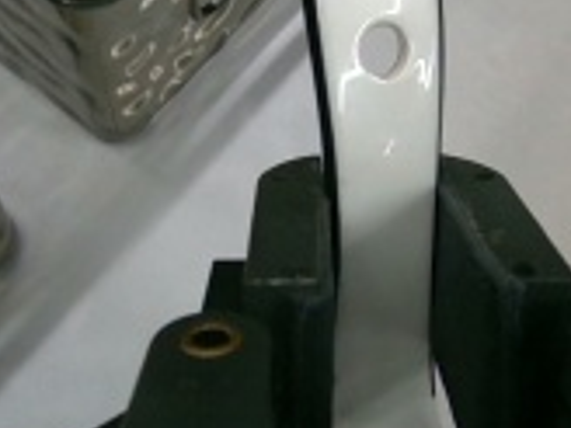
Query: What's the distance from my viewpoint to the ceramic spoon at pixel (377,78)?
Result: Maybe 7.9 centimetres.
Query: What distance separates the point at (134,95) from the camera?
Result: 21.0 centimetres or so.
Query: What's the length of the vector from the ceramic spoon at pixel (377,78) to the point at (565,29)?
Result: approx 20.9 centimetres
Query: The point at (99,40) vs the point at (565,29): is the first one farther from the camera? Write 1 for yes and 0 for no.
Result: 0
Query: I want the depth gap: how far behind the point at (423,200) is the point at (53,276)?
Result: 13.3 centimetres more distance.
